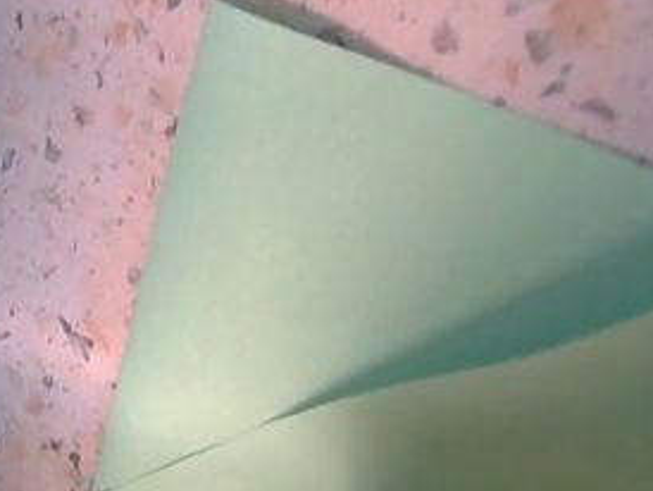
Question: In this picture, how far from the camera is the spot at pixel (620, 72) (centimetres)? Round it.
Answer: 7cm

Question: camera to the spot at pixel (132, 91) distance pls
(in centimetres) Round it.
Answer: 10cm

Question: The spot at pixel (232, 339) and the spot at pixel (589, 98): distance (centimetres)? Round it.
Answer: 4cm

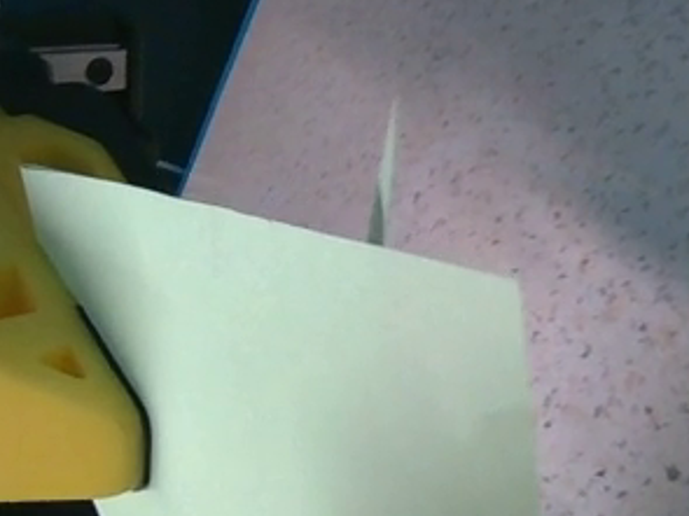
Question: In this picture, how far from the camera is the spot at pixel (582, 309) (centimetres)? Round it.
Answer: 23cm

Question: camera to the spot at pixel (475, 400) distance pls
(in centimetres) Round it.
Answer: 8cm

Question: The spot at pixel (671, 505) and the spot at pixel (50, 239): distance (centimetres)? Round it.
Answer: 13cm

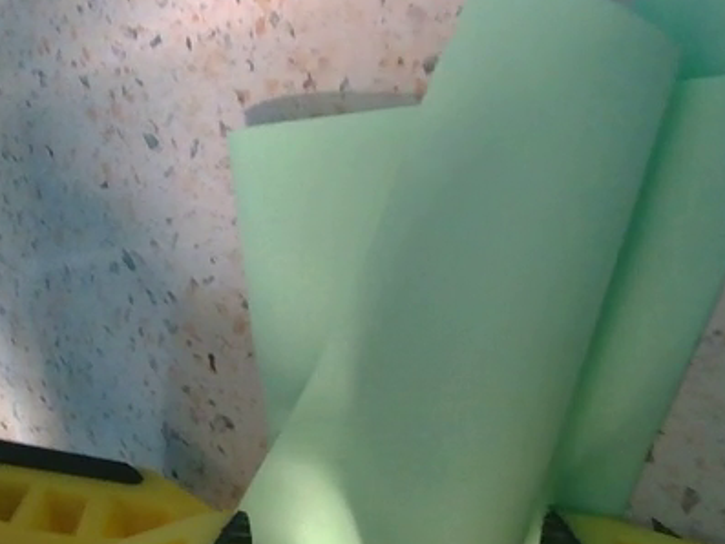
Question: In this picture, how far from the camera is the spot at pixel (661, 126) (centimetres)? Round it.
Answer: 7cm

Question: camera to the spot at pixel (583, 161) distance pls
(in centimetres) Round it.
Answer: 7cm

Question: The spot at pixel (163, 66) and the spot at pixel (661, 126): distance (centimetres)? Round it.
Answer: 9cm

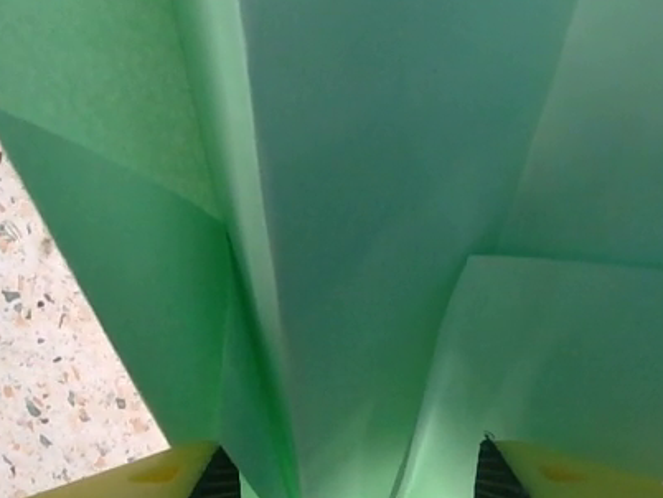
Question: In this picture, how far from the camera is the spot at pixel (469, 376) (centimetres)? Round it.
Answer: 10cm

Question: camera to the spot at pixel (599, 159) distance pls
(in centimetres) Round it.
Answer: 9cm

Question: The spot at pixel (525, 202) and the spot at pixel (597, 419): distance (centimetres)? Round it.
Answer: 3cm

